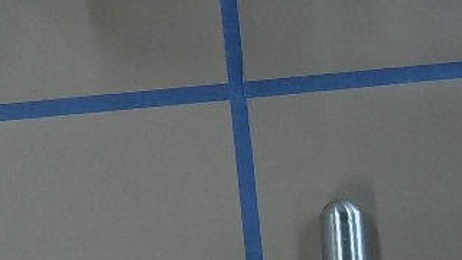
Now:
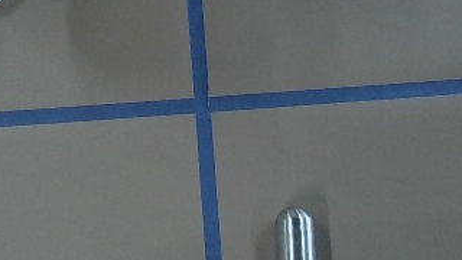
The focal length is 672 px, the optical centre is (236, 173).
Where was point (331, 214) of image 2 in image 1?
[379, 206]
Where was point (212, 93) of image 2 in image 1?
[248, 77]
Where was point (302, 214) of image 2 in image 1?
[350, 207]
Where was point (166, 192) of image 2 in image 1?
[201, 186]
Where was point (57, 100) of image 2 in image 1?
[79, 89]
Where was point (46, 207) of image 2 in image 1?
[73, 205]
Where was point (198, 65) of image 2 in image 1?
[232, 47]
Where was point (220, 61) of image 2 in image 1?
[255, 42]
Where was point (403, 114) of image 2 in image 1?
[454, 96]
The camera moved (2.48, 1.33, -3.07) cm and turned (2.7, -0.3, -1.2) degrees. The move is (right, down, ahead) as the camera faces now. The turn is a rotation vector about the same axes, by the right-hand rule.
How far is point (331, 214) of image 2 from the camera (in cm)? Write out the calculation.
In image 1: (379, 206)
Lens distortion: small
Without the rotation = (379, 206) rotated by (-2.7, 0.3, 1.2) degrees = (382, 241)
Disparity in x = 382 - 331 = 51 px
Pixels from centre = 382 - 236 = 146 px
Depth = (focal length * move right - pixels from centre * move ahead) / disparity = (672 * 2.48 - 146 * (-3.07)) / 51 = (1666.56 - (-448.22)) / 51 = 2114.78 / 51 = 41.5 cm
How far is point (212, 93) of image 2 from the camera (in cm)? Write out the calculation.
In image 1: (248, 77)
Lens distortion: small
Without the rotation = (248, 77) rotated by (-2.7, 0.3, 1.2) degrees = (253, 109)
Disparity in x = 253 - 212 = 41 px
Pixels from centre = 253 - 236 = 17 px
Depth = (focal length * move right - pixels from centre * move ahead) / disparity = (672 * 2.48 - 17 * (-3.07)) / 41 = (1666.56 - (-52.19)) / 41 = 1718.75 / 41 = 41.9 cm
